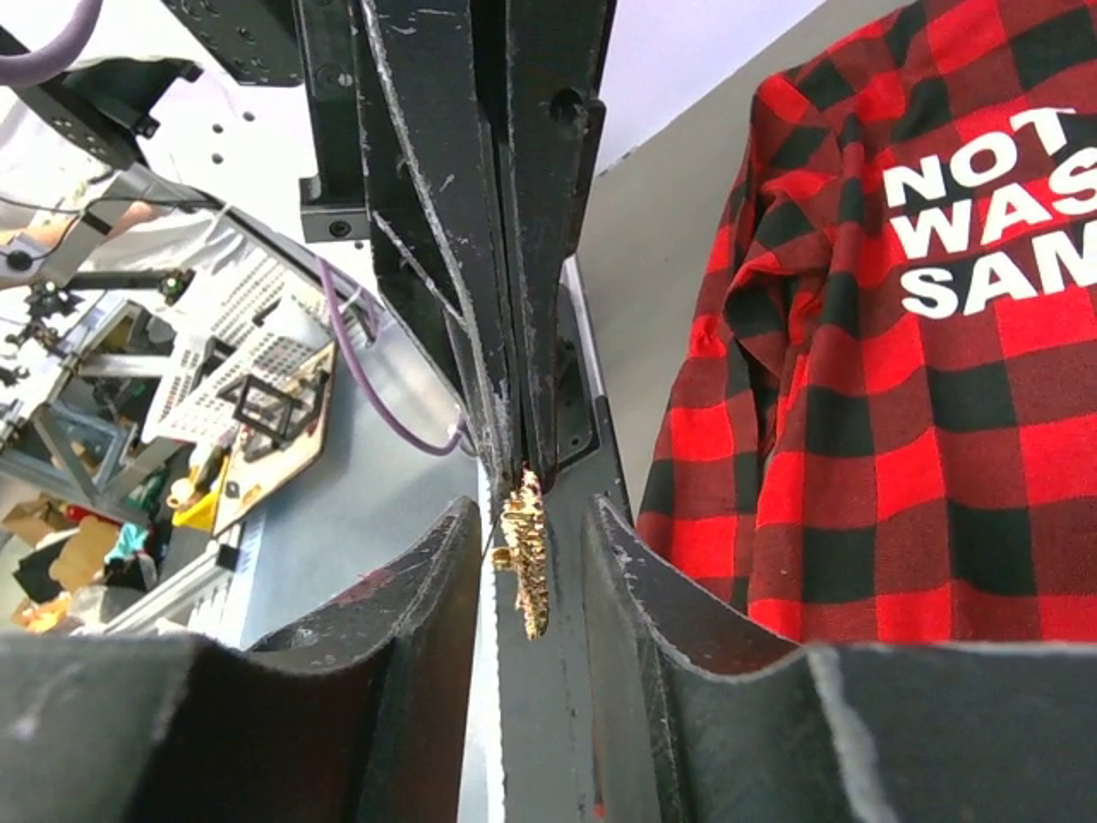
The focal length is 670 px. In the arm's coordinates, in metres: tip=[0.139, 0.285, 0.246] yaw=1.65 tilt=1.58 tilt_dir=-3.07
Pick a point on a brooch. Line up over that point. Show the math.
Brooch: at (523, 556)
Going straight down, the gripper lands at: (531, 508)
Error right in the image ≈ 0.001 m
Error up in the image ≈ -0.014 m
Image right, in the arm's axes = (cos(yaw), sin(yaw)) = (cos(1.65), sin(1.65)) = (-0.079, 0.997)
Image up, in the arm's axes = (-sin(yaw), cos(yaw)) = (-0.997, -0.079)
Move = error right * image right + error up * image up = 0.001 * (-0.079, 0.997) + (-0.014) * (-0.997, -0.079) = (0.014, 0.002) m
New position = tip + move = (0.139, 0.285) + (0.014, 0.002) = (0.153, 0.287) m
Length of the move = sqrt(0.014^2 + 0.002^2) = 0.014 m
Lined up to begin with (within 0.02 m)? 0.014 < 0.02, so yes
